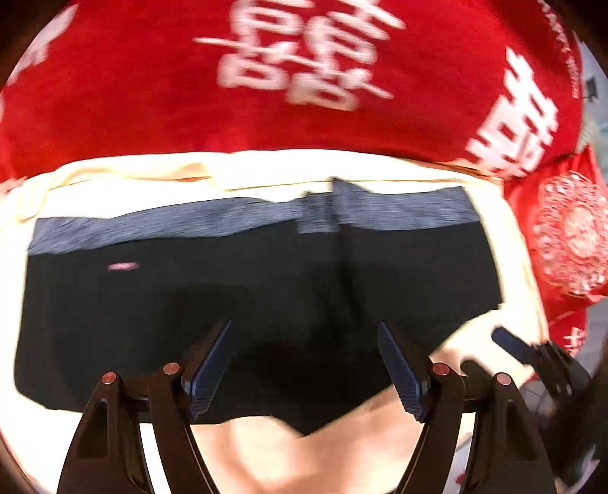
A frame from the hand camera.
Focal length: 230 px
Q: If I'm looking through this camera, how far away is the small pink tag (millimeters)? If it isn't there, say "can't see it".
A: 174mm.
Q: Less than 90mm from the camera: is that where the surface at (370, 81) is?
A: No.
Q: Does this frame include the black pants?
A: Yes.
